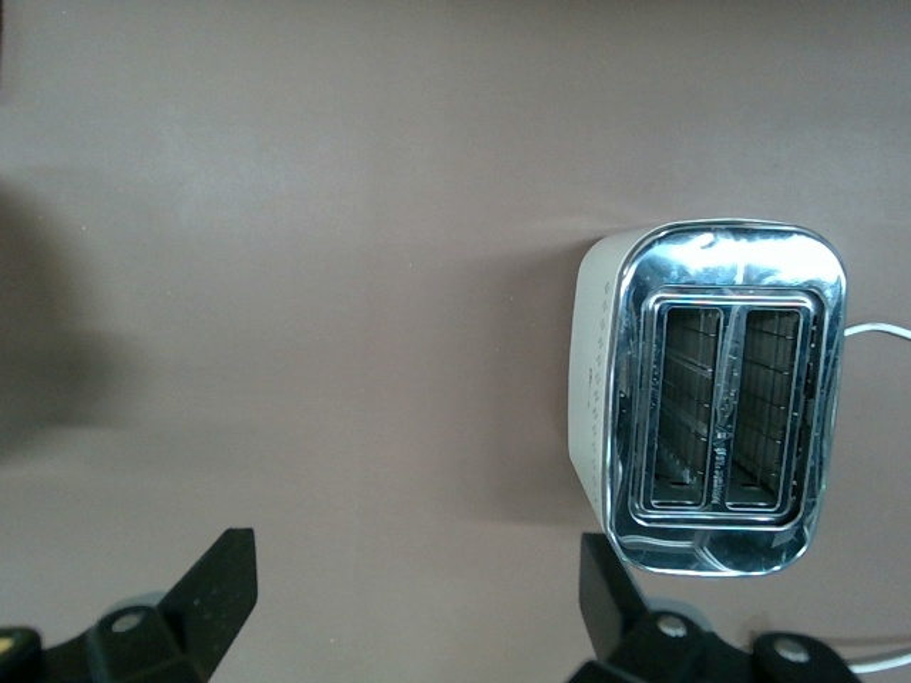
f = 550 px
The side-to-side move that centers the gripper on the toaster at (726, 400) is 19.5 centimetres to the right.
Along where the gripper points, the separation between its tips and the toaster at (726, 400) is 21.0 centimetres.
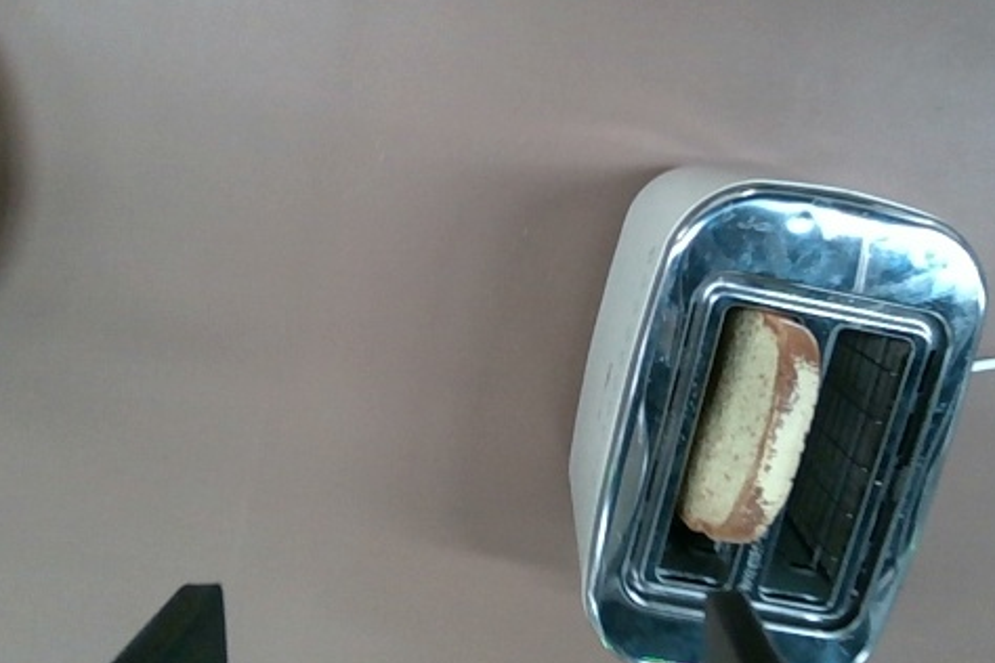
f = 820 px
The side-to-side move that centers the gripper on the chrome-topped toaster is 5.9 centimetres to the right.
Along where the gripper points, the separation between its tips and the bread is 17.6 centimetres.
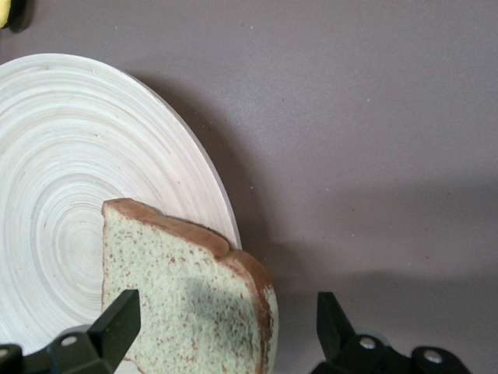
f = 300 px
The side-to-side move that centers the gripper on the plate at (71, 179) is 12.8 centimetres to the left.
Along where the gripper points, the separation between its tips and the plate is 7.7 centimetres.
